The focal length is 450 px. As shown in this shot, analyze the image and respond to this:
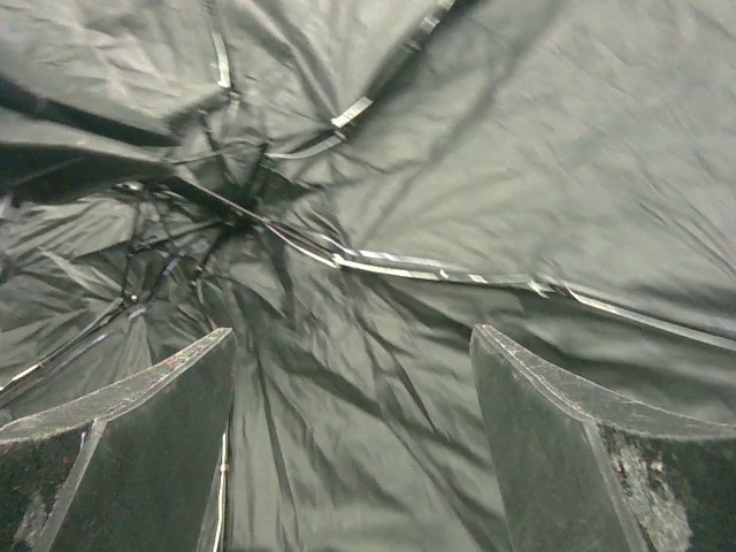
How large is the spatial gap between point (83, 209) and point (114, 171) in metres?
0.190

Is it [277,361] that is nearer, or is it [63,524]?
[63,524]

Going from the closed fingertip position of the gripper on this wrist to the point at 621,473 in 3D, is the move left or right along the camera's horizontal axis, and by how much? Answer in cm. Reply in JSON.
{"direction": "right", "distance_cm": 3.7}

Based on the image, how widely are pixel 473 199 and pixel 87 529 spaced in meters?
0.270

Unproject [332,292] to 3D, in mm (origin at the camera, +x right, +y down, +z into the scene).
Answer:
(-25, 9, 301)

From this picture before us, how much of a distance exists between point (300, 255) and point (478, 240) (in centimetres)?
12.2

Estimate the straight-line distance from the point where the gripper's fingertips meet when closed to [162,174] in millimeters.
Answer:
138

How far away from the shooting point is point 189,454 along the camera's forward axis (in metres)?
0.104

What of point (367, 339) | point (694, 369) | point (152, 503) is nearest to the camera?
point (152, 503)

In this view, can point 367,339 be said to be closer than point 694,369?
No

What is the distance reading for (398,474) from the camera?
248 mm

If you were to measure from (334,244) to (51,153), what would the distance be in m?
0.166

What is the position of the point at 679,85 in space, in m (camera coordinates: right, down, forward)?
(0.202, -0.126, 0.293)

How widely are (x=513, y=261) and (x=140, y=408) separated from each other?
0.757ft

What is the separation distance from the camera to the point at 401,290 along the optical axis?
28.8 centimetres

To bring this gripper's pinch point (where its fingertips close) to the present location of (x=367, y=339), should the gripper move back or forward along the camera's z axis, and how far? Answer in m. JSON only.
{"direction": "forward", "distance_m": 0.132}

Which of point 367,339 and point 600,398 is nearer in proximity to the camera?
point 600,398

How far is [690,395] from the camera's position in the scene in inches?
8.74

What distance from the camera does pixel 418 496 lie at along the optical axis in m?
0.242

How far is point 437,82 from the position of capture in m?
0.337

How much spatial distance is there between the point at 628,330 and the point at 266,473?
218 millimetres

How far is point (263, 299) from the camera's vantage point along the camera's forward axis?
311 mm

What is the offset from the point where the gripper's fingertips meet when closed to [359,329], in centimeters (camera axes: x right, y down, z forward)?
(-0.1, 1.3, 13.7)

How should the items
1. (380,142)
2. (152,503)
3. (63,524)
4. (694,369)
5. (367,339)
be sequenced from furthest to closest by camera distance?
(380,142) → (367,339) → (694,369) → (152,503) → (63,524)

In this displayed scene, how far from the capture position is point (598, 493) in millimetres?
61

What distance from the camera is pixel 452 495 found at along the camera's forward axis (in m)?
0.238

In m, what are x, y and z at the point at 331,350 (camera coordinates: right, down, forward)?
(-0.025, 0.045, 0.284)
